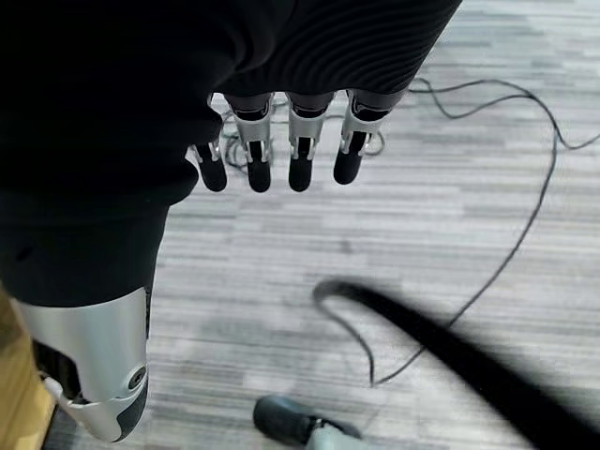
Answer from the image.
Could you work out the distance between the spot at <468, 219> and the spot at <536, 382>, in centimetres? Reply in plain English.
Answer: I'd say 36.4 cm.
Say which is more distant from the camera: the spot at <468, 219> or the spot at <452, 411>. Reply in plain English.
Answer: The spot at <468, 219> is the more distant one.
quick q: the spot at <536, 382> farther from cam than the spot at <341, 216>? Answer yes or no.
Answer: no
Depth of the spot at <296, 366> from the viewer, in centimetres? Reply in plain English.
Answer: I'd say 60.7 cm.
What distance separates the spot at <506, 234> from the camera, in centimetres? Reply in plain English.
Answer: It's roughly 70.0 cm from the lens.
